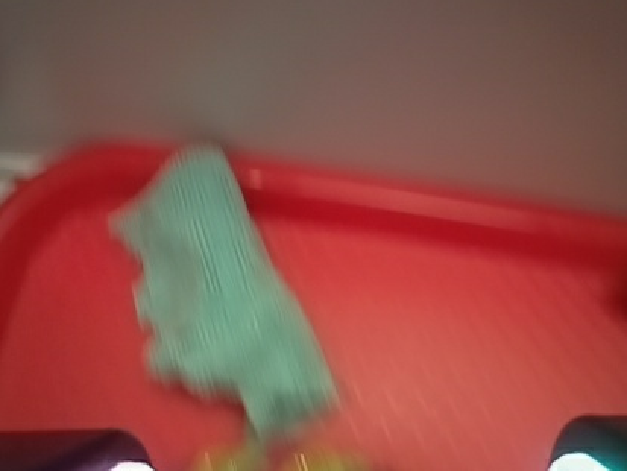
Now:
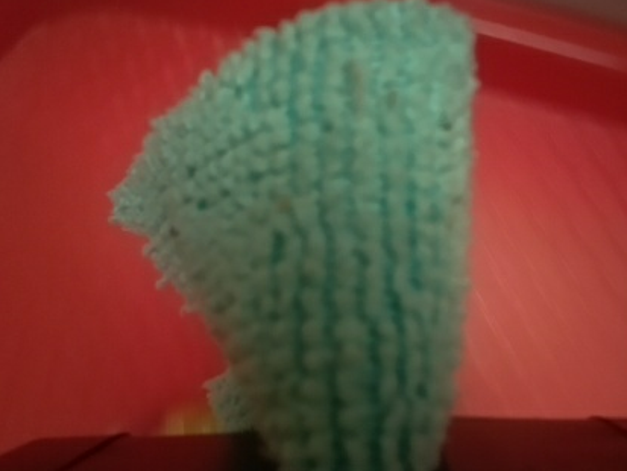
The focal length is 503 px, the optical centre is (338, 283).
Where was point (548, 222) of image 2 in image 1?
[503, 363]
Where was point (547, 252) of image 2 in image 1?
[506, 386]
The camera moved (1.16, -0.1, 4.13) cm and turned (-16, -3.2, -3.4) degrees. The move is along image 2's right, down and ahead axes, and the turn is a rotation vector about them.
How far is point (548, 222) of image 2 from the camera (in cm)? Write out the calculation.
Match in image 1: (503, 363)
Lens distortion: small
Without the rotation = (503, 363) rotated by (16, 3.2, 3.4) degrees = (532, 232)
Shift in x = 532 - 548 = -16 px
Pixels from centre = 532 - 338 = 194 px
Depth = (focal length · move right - pixels from centre · move ahead) / shift = (503 · 1.16 - 194 · 4.13) / (-16) = (583.48 - 801.22) / (-16) = -217.74 / (-16) = 13.6 cm
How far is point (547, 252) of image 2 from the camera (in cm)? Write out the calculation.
Match in image 1: (506, 386)
Lens distortion: small
Without the rotation = (506, 386) rotated by (16, 3.2, 3.4) degrees = (532, 255)
Shift in x = 532 - 547 = -15 px
Pixels from centre = 532 - 338 = 194 px
Depth = (focal length · move right - pixels from centre · move ahead) / shift = (503 · 1.16 - 194 · 4.13) / (-15) = (583.48 - 801.22) / (-15) = -217.74 / (-15) = 14.5 cm
